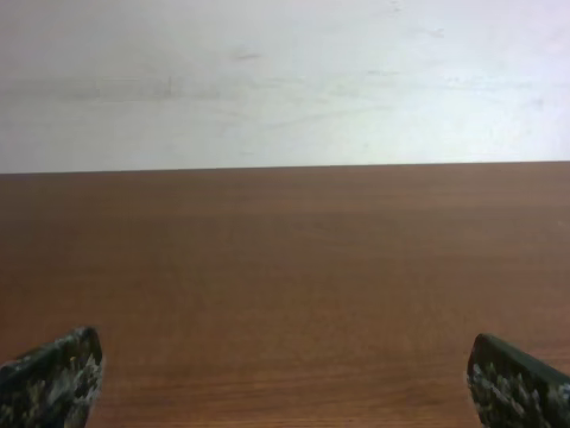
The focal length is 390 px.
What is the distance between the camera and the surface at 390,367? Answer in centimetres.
Maybe 29.3 centimetres.
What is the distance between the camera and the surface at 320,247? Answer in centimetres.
Maybe 43.3 centimetres.
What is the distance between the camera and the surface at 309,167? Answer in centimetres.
Maybe 63.0 centimetres.
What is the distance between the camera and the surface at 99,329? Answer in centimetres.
Maybe 33.4 centimetres.
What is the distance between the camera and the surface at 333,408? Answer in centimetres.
Maybe 26.5 centimetres.
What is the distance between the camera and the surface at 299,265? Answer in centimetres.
Maybe 40.8 centimetres.
